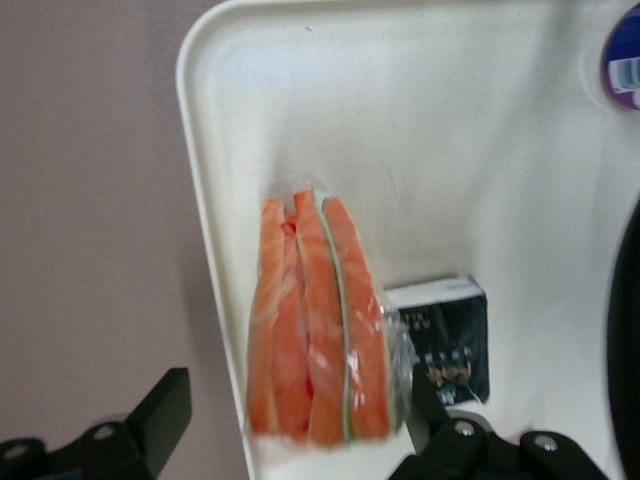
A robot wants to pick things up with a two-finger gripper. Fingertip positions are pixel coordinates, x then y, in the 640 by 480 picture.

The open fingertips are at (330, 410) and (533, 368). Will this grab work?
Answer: No

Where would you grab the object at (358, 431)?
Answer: [[211, 370], [429, 330]]

